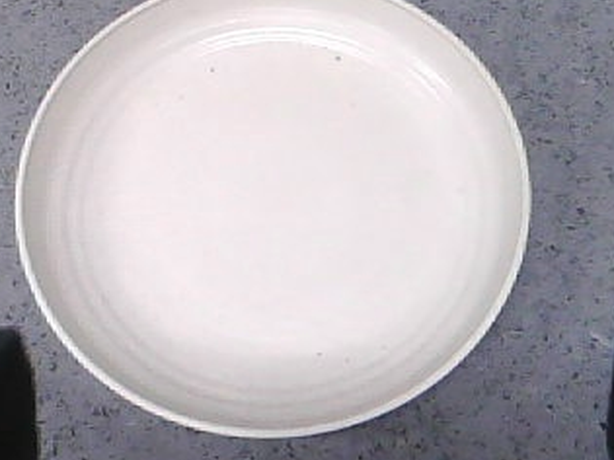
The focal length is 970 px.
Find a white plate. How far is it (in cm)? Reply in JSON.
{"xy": [271, 209], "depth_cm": 38.4}
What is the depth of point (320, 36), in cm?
41.7
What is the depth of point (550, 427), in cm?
35.3
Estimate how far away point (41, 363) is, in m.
0.353
